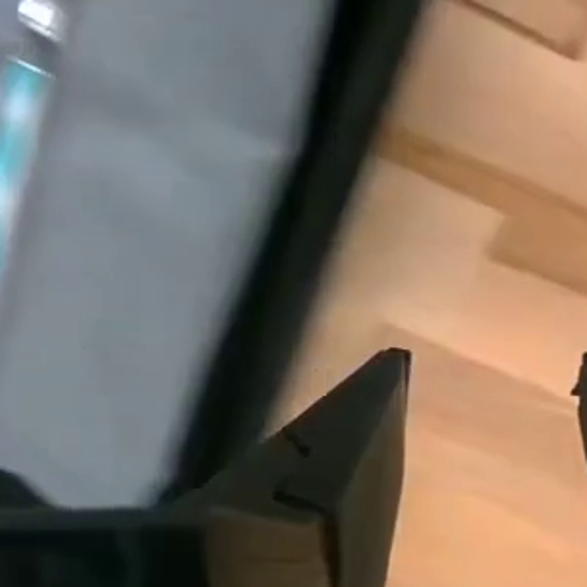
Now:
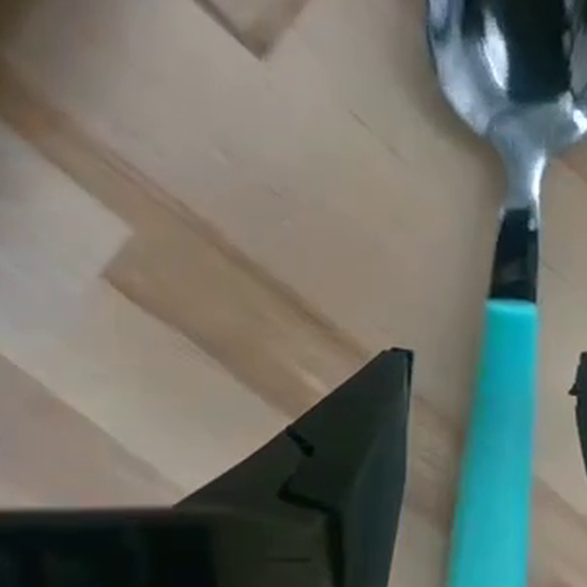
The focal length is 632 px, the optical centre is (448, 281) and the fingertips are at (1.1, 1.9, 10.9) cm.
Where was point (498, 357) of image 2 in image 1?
out of view
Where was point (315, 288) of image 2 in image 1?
out of view
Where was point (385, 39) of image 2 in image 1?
out of view
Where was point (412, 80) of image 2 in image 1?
out of view
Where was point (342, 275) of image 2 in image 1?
out of view
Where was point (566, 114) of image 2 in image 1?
out of view
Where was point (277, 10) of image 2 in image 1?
[582, 24]
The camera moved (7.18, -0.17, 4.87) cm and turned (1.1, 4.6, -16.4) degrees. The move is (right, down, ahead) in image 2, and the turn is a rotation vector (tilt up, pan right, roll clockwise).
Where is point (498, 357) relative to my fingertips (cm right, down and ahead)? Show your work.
In image 1: out of view, so can't triangulate
Depth by eye ≈ 13.0 cm
Right of the camera = (x - centre x) × depth / focal length = (498 - 448) × 13.0 / 632 = 1.0 cm
Down from the camera = (y - centre y) × depth / focal length = (357 - 281) × 13.0 / 632 = 1.6 cm
Offset = (right, down, depth) - fingertips = (1.0, 1.6, 13.0) - (1.1, 1.9, 10.9) = (-0.1, -0.3, 2.1) cm
Would the fingertips close on that exact spot? no
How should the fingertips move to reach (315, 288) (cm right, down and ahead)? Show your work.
In image 1: out of view, so can't triangulate
Depth by eye ≈ 13.3 cm
Right of the camera = (x - centre x) × depth / focal length = (315 - 448) × 13.3 / 632 = -2.8 cm
Down from the camera = (y - centre y) × depth / focal length = (288 - 281) × 13.3 / 632 = 0.1 cm
Offset = (right, down, depth) - fingertips = (-2.8, 0.1, 13.3) - (1.1, 1.9, 10.9) = (-3.9, -1.8, 2.4) cm
Would the fingertips close on that exact spot? no
